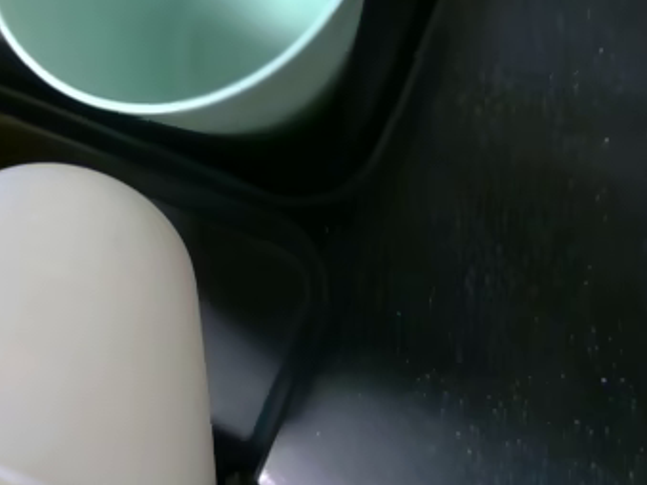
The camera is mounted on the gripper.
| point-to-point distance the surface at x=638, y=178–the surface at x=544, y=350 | 5 cm |
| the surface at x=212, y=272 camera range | 20 cm |
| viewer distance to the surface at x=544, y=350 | 20 cm |
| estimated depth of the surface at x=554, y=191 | 20 cm |
